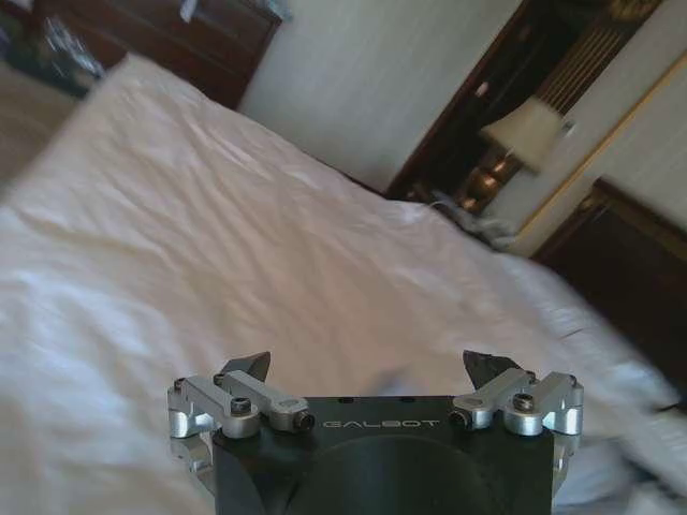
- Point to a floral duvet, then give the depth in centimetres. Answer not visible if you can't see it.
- not visible
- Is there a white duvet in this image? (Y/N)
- Y.
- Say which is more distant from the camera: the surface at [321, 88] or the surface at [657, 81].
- The surface at [321, 88].
